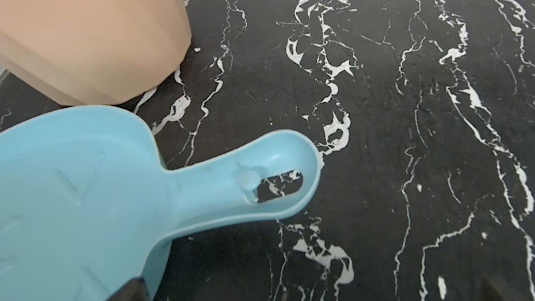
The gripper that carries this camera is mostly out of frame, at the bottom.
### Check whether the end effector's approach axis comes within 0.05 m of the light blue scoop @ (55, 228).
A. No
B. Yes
A

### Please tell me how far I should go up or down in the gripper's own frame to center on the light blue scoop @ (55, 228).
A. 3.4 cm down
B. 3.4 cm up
A

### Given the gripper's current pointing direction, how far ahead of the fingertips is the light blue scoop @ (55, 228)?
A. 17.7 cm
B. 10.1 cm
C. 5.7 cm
C

